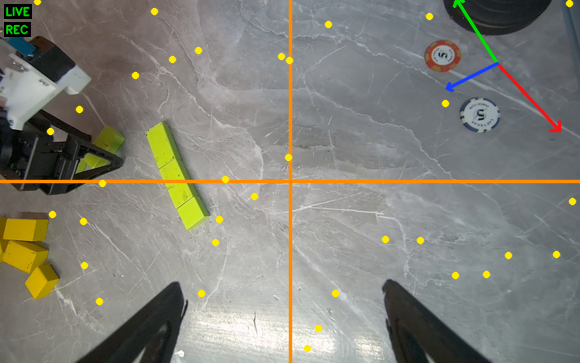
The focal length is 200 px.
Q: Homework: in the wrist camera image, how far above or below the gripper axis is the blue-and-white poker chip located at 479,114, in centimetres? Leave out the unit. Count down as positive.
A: -4.3
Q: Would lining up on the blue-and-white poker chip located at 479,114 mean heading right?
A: yes
